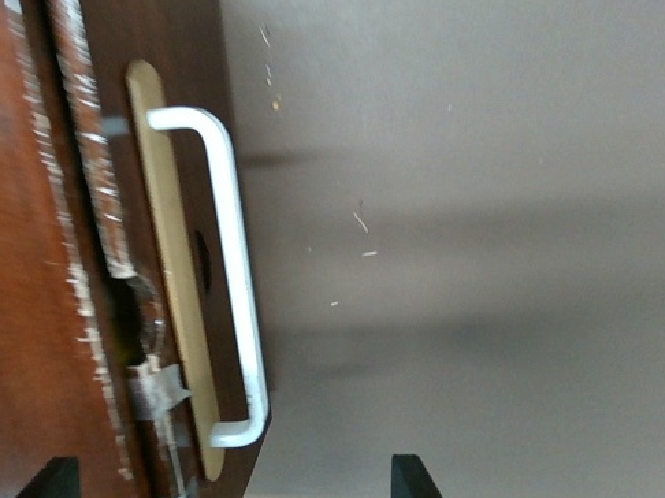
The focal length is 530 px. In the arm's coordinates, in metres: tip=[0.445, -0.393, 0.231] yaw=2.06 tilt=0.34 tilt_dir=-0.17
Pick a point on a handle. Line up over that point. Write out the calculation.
Handle: at (237, 290)
Where the gripper would land: (324, 239)
Offset right in the picture ≈ -0.022 m
Offset up in the picture ≈ 0.023 m (as if seen from straight overhead; perspective puts the point's pixel below the landing spot)
Picture right, in the arm's axes = (cos(yaw), sin(yaw)) = (cos(2.06), sin(2.06)) = (-0.470, 0.883)
Picture up, in the arm's axes = (-sin(yaw), cos(yaw)) = (-0.883, -0.470)
Move = offset right × picture right + offset up × picture up = -0.022 × (-0.470, 0.883) + 0.023 × (-0.883, -0.470) = (-0.010, -0.030) m
Goal = tip + move = (0.445, -0.393) + (-0.010, -0.030) = (0.435, -0.423) m
Length of the move = √((-0.010)² + (-0.030)²) = 0.032 m
Already lined up (within 0.02 m)? 0.032 ≥ 0.02, so no
